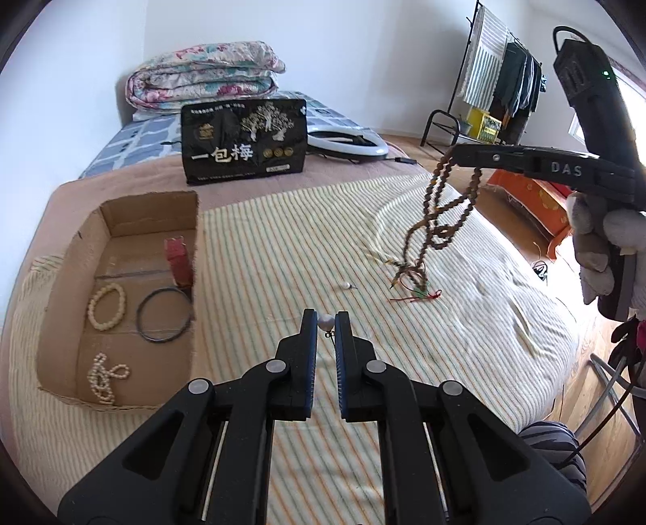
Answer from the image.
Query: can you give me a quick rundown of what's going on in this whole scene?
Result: it's a bright bedroom where someone in gloves is using black hand-held grippers over a bed with a striped cover. there's an open cardboard box with some jewelry in it, a dark printed package and a folded floral quilt on the bed. clothes hang on a rack in the background.
Query: Looking at this photo, is the spot at pixel (190, 246) farther from the camera than the small round pearl stud earring at pixel (325, 321)? Write 1 for yes and 0 for no.
Result: 1
Query: Work out which of the small red box at pixel (177, 258) and the shallow brown cardboard box at pixel (121, 258) is closer to the camera.
Result: small red box
Query: What is the depth value of the spot at pixel (508, 130)? [centimeters]
Result: 176.8
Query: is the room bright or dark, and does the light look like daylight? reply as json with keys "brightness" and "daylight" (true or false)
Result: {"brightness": "bright", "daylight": true}
Query: Of the two, the spot at pixel (376, 151) and the striped bedspread at pixel (282, 250), which is closest to the camera?
Result: striped bedspread at pixel (282, 250)
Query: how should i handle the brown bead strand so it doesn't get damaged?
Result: lift it gently and let it hang freely, without yanking or snagging the string.
